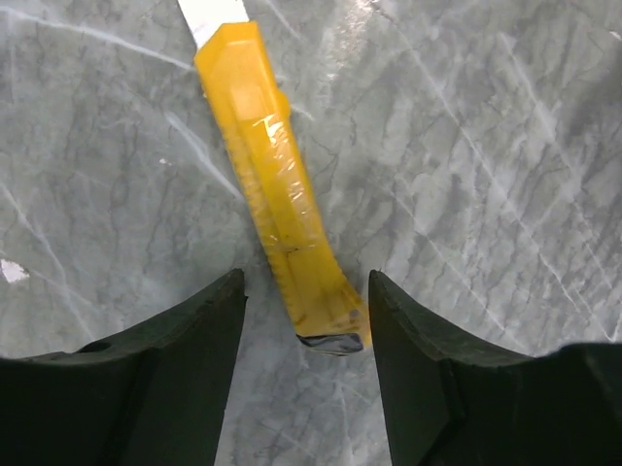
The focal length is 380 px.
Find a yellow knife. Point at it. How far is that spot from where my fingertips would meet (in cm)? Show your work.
Where the fingertips would meet: at (304, 278), depth: about 14.9 cm
Yellow knife: at (328, 315), depth: about 14.6 cm
Ahead = object depth - fingertip depth = 14.6 - 14.9 = -0.3 cm
Right of the fingertips: about 0.9 cm
Down from the fingertips: about 1.4 cm
Total distance = sqrt(ahead^2 + right^2 + down^2) = sqrt((-0.3)^2 + 0.9^2 + 1.4^2) = 1.7 cm
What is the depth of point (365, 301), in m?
0.164
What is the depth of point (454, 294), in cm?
17.2
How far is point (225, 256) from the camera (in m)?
0.148
